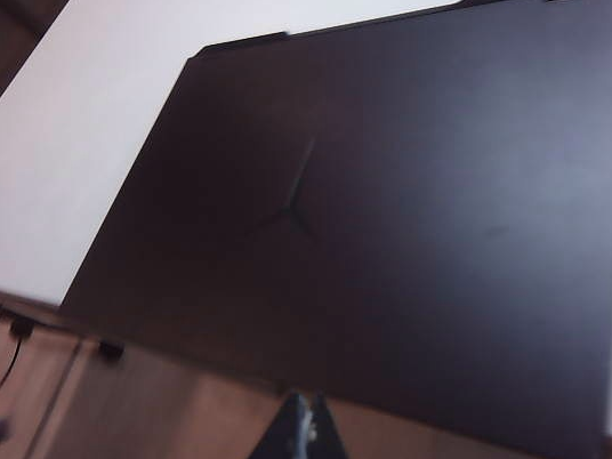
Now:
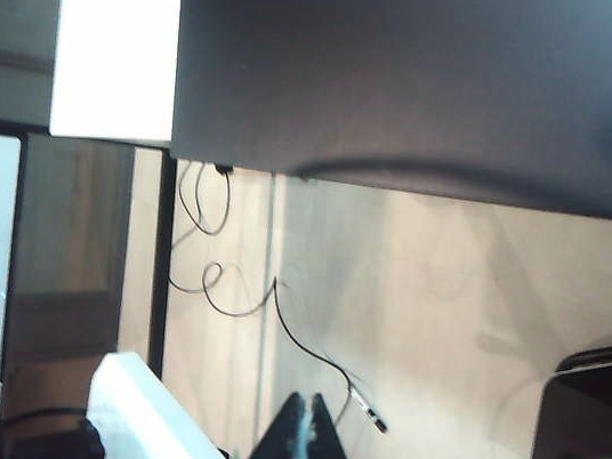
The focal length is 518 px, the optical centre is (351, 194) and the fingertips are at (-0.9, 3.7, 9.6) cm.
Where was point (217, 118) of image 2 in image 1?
[110, 297]
